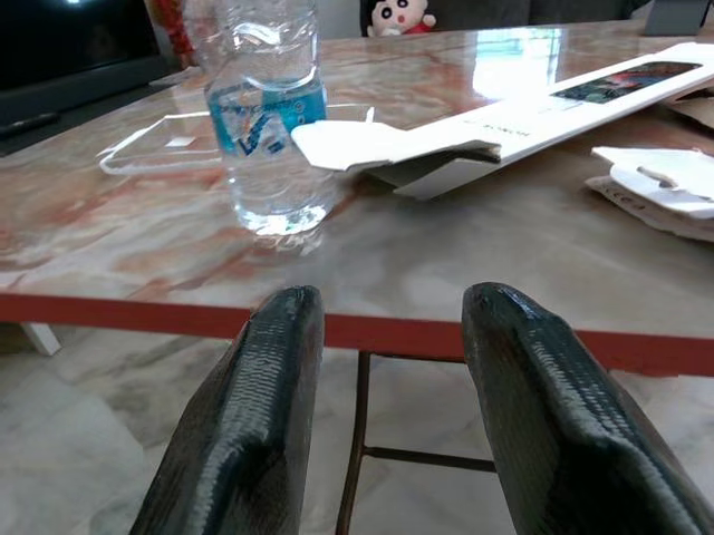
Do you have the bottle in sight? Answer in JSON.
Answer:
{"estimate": true}
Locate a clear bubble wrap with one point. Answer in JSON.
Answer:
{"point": null}
